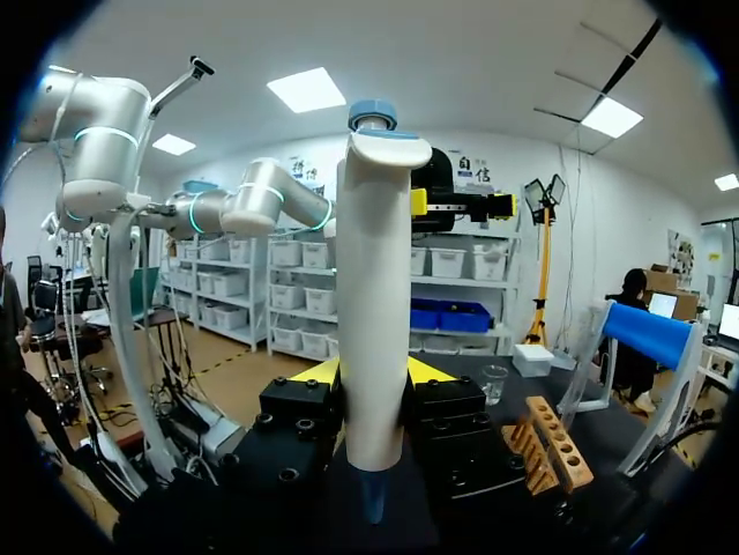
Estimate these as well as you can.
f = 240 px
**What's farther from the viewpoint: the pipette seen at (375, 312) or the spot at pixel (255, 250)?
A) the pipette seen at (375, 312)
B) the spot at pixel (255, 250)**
B

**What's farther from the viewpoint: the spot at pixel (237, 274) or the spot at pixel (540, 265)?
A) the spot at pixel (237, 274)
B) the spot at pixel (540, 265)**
A

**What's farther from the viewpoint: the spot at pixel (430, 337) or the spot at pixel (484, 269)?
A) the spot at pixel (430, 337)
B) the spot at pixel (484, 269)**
A

